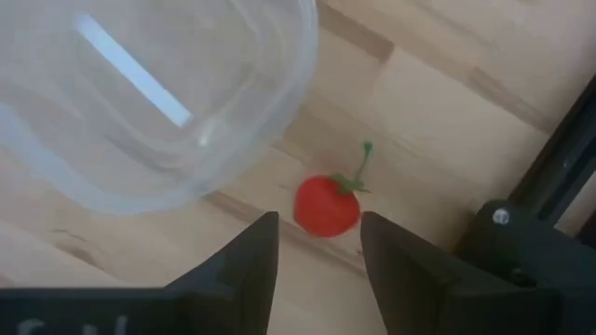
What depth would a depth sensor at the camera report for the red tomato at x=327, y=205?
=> about 177 mm
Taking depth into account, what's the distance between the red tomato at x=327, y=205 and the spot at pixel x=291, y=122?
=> about 56 mm
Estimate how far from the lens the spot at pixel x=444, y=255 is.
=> about 71 mm
